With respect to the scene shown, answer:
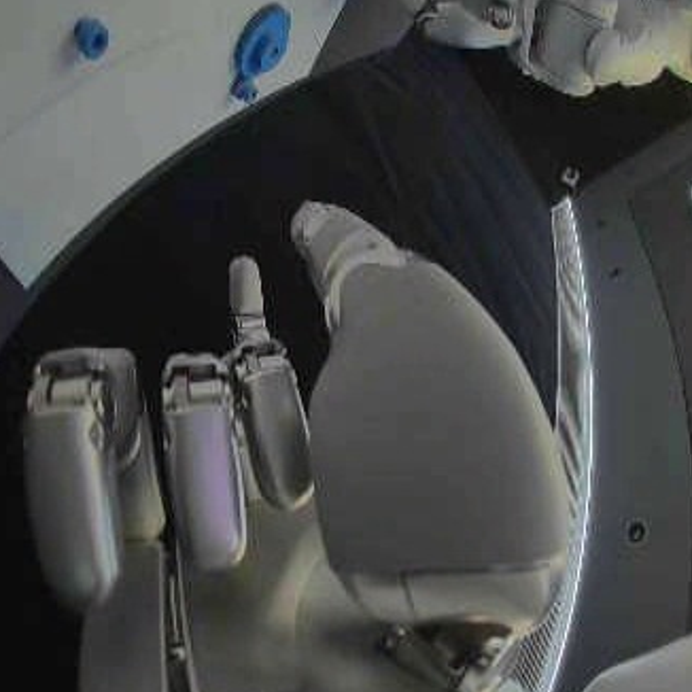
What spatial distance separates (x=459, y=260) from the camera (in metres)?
1.122

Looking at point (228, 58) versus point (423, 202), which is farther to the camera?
point (423, 202)

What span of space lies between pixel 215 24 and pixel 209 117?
0.289ft

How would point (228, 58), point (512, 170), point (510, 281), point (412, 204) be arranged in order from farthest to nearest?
point (512, 170) > point (510, 281) > point (412, 204) > point (228, 58)

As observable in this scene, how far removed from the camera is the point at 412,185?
39.48 inches

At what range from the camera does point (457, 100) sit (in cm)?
145.3

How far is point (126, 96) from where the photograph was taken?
0.380 ft

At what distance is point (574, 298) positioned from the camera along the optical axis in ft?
6.194

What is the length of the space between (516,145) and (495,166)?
917 mm

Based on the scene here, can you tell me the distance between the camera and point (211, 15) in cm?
12.5

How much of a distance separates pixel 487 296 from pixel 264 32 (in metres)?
1.273

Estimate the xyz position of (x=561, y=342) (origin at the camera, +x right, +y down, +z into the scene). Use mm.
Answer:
(1650, 3, 1858)

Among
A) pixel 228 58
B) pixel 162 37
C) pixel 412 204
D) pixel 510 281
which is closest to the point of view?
pixel 162 37

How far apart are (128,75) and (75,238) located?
11.1 centimetres

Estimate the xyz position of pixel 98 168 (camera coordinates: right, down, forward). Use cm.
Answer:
(-16.6, -9.5, 13.2)

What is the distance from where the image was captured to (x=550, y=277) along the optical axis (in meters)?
1.992

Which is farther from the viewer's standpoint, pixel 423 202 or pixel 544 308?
pixel 544 308

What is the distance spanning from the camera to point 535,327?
1584 mm

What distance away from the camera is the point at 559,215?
7.623 ft

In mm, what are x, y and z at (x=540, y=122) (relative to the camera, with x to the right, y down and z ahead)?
(1784, -1561, 1936)

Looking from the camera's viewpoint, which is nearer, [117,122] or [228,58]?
[117,122]

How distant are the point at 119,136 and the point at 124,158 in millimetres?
21

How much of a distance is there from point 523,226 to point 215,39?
2142mm
